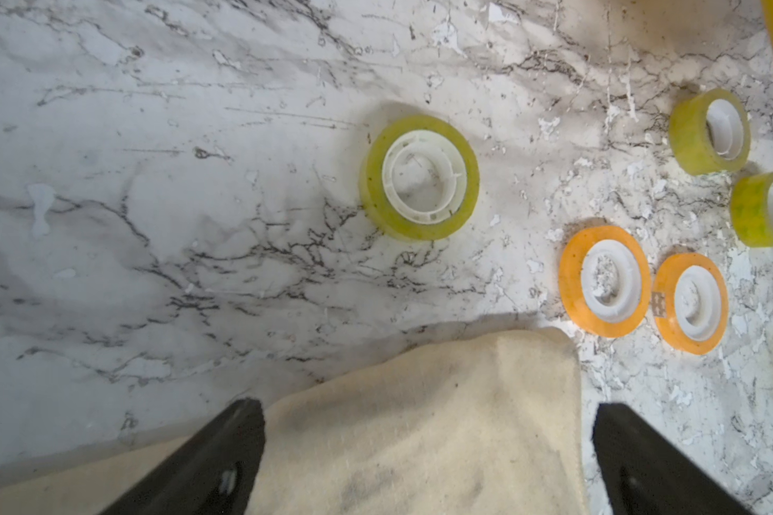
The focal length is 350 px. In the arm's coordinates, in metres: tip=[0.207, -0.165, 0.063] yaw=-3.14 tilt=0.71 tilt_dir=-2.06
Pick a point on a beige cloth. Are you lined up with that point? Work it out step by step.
Beige cloth: pixel (435, 438)
Spot straight below the gripper: (385, 376)
Gap right in the image ≈ 0.022 m
Gap up in the image ≈ -0.026 m
Image right, in the arm's axes = (cos(yaw), sin(yaw)) = (cos(-3.14), sin(-3.14)) = (-1.000, -0.002)
Image up, in the arm's axes = (-sin(yaw), cos(yaw)) = (0.002, -1.000)
Move = gap right * image right + gap up * image up = 0.022 * (-1.000, -0.002) + (-0.026) * (0.002, -1.000) = (-0.022, 0.026) m
Goal = tip + move = (0.207, -0.165) + (-0.022, 0.026) = (0.185, -0.139) m
Length of the move = sqrt((-0.022)^2 + 0.026^2) = 0.034 m
Lined up (within 0.02 m)? 0.034 >= 0.02, so no
